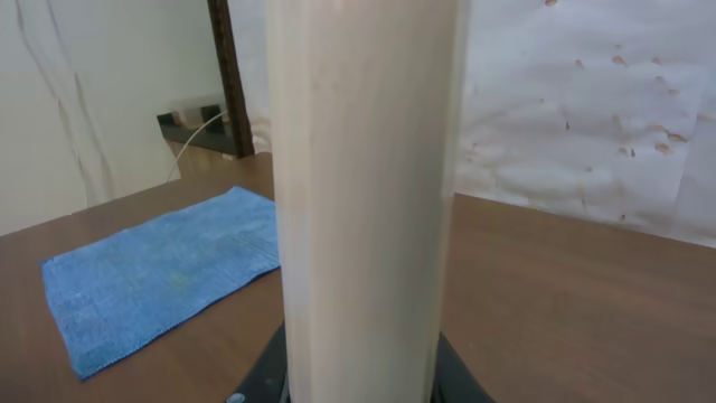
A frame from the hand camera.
the point at (604, 297) compared to the point at (539, 85), nearer ... the point at (604, 297)
the point at (341, 288) compared to the point at (137, 281), nearer ... the point at (341, 288)
the point at (609, 138) compared to the point at (93, 216), nearer ... the point at (609, 138)
lens-to-point at (152, 234) distance ... 22 inches
point-to-point distance the point at (609, 138)–the point at (604, 297) ... 7 inches
